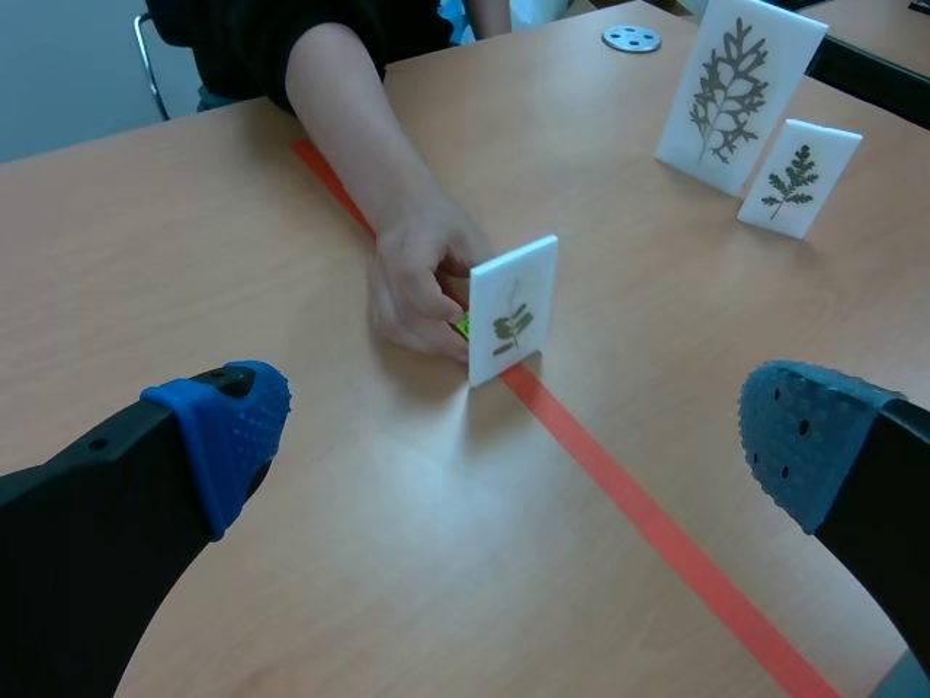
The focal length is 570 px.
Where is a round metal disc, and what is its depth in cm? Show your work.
Pixel: (631, 39)
Endpoints: (602, 39), (660, 39)
Span in the image = 660 - 602 = 58 px
Real span ~ 7.7 cm
Distance from the camera = focal length * real span / span in the image = 570 * 7.7 / 58 = 75.7 cm
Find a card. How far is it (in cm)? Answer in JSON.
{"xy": [512, 310], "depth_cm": 34.2}
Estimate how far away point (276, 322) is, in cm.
40.4
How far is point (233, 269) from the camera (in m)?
0.435
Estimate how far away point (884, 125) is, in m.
0.625
